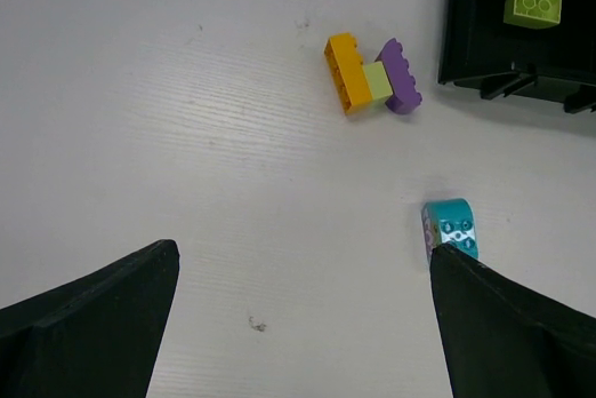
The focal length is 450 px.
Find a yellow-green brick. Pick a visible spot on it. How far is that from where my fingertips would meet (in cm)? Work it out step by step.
Where the fingertips would meet: at (301, 251), depth ≈ 14.9 cm
Yellow-green brick: at (376, 76), depth ≈ 38.3 cm
Ahead = object depth − fingertip depth = 38.3 − 14.9 = 23.4 cm
Right of the fingertips ≈ 5.6 cm
Down from the fingertips ≈ -12.3 cm
Total distance = √(ahead² + right² + down²) = √(23.4² + 5.6² + (-12.3)²) = 27.0 cm
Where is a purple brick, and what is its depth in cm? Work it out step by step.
Pixel: (407, 98)
Edge pixels: (383, 48), (408, 112)
Size in the image = √((408 − 383)² + (112 − 48)²) = 69 px
Actual size ≈ 5.9 cm
Depth = focal length × actual size ÷ size in the image = 450 × 5.9 ÷ 69 = 38.5 cm
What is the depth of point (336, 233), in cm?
39.8
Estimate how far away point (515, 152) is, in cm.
42.7
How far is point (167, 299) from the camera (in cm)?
14.1
